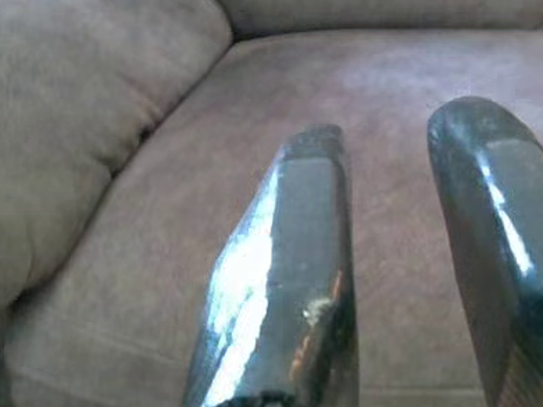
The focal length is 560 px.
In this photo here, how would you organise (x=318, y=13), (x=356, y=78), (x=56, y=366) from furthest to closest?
1. (x=318, y=13)
2. (x=356, y=78)
3. (x=56, y=366)

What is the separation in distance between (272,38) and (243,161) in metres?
0.318

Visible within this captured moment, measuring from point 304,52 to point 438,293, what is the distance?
367 mm

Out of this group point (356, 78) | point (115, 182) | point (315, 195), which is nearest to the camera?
point (315, 195)

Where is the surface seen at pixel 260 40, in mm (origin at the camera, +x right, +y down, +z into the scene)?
(-15, -211, 714)

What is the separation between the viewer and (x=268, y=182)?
74 millimetres

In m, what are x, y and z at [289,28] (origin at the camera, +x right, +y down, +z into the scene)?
(0.023, -0.232, 0.725)

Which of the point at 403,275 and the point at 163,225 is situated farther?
the point at 163,225

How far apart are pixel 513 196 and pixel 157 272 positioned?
0.345 m

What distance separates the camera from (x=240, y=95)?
0.541 metres

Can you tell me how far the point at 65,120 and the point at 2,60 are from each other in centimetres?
6.0

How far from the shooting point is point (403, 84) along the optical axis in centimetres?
50.8

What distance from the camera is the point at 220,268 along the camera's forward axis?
6.7cm

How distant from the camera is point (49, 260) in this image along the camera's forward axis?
38.8cm

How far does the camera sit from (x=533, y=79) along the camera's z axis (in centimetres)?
50.0

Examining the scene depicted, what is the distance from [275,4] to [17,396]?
1.721 ft

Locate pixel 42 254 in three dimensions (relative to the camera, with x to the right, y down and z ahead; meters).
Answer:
(-0.147, 0.032, 0.381)

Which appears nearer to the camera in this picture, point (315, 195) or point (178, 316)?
point (315, 195)

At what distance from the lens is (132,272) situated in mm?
392

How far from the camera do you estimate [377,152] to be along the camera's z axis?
0.424 meters

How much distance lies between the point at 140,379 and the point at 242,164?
16.8 centimetres

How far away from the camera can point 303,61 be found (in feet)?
1.936

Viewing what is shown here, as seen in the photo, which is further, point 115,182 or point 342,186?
point 115,182
